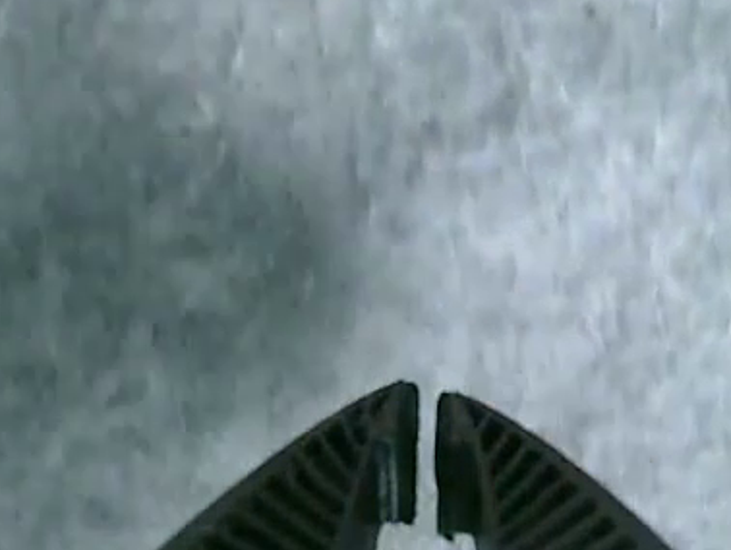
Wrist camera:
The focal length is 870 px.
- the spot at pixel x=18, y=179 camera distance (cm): 19.6
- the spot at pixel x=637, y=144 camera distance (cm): 16.5
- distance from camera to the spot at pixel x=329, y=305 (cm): 18.1
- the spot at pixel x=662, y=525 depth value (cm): 16.7
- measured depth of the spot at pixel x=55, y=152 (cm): 19.4
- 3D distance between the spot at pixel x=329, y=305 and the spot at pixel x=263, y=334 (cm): 1.5
